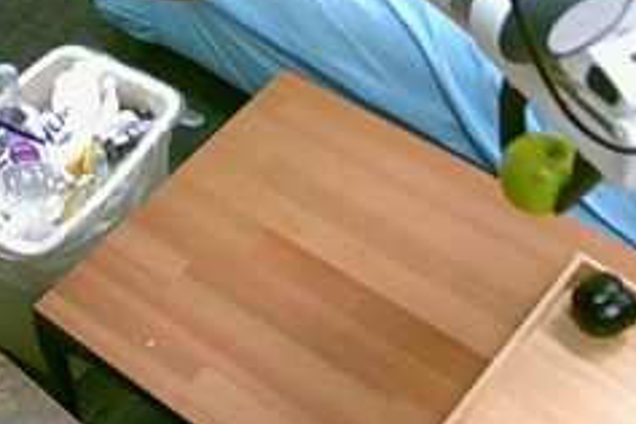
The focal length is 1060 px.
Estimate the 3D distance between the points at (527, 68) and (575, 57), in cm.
9.6
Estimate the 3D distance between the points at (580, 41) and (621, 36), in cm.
8.0
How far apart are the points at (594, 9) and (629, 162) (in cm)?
15.4
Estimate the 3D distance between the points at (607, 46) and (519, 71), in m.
0.12
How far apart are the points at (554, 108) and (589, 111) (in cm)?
4.3
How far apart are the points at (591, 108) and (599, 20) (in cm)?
13.3
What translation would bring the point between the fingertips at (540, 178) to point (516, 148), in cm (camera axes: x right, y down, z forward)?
-1.7, -2.6, 1.5
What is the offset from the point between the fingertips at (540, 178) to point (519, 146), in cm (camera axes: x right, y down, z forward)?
-1.5, -2.8, 1.4
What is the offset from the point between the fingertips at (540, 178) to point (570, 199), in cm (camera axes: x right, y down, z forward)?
1.0, 1.6, -4.5
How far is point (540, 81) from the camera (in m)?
0.86
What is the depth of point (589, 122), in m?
0.81
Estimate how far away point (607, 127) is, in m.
0.80
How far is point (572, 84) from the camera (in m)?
0.82
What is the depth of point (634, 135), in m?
0.76
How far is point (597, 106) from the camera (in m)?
0.80
